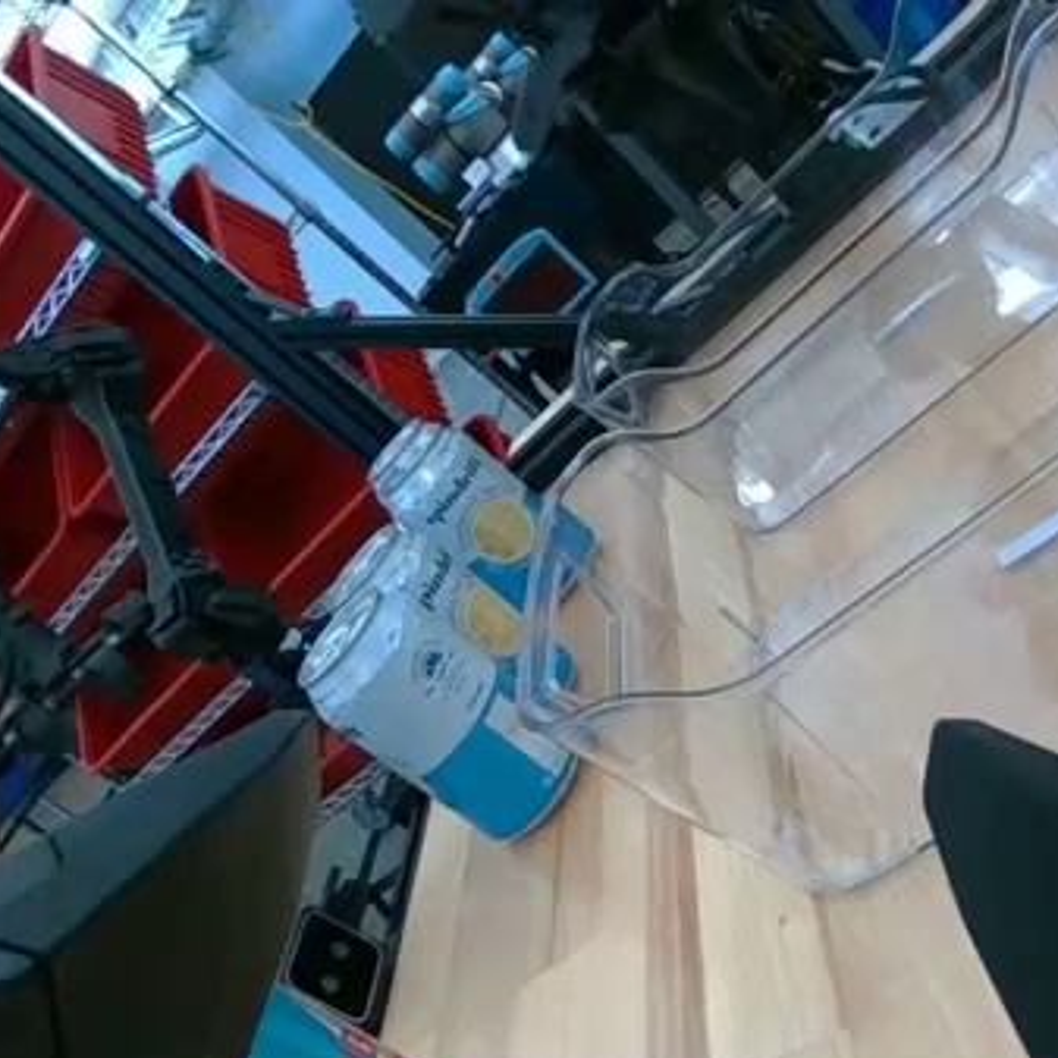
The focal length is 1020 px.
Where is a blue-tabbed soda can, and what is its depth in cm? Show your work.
Position in the image: (397, 679)
Edges: (325, 628), (563, 797)
Apparent size = √((563 - 325)² + (797 - 628)²) = 292 px
True size ≈ 13.0 cm
Distance = focal length · true size / apparent size = 1020 · 13.0 / 292 = 45.4 cm
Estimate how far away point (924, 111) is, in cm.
63.9
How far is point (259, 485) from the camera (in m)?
1.699
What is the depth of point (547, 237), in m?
3.348
